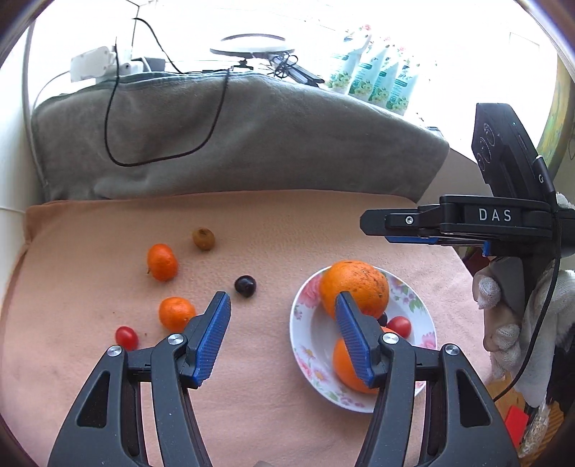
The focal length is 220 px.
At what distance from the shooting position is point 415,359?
0.060 m

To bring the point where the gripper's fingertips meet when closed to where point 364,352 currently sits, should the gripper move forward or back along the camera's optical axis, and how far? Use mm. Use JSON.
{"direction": "back", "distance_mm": 60}

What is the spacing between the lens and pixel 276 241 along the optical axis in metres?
0.306

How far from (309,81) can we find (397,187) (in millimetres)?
301

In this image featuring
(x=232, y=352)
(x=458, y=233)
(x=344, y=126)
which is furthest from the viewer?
(x=344, y=126)

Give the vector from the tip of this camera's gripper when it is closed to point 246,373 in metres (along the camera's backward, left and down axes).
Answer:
(-0.047, 0.034, 0.092)

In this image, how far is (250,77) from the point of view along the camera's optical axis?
0.775 feet

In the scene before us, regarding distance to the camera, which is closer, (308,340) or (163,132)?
(308,340)

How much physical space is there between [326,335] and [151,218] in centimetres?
28.2

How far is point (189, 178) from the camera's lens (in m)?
0.285

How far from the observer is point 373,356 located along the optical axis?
0.069m

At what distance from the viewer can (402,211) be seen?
0.425 ft

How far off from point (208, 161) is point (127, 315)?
220 mm

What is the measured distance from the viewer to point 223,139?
0.268 m

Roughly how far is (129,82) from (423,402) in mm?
519

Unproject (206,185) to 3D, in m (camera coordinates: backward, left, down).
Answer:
(-0.304, 0.113, -0.078)

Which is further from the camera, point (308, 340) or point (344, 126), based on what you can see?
point (344, 126)

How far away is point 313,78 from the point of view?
28.4 centimetres

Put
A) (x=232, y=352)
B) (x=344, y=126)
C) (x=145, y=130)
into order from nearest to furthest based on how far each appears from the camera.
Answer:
(x=232, y=352)
(x=145, y=130)
(x=344, y=126)

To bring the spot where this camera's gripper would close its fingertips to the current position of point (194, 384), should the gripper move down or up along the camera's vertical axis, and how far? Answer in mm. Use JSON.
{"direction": "down", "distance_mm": 17}

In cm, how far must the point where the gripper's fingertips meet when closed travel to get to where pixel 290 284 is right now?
13.4

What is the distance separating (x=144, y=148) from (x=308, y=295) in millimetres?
285

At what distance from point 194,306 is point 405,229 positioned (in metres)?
0.211

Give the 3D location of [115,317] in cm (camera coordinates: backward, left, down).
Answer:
(-17.8, 18.3, 8.5)

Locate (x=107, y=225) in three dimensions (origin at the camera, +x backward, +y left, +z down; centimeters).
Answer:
(-25.3, 26.2, -2.0)

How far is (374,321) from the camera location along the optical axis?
88 millimetres

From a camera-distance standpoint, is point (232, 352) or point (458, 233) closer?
point (458, 233)
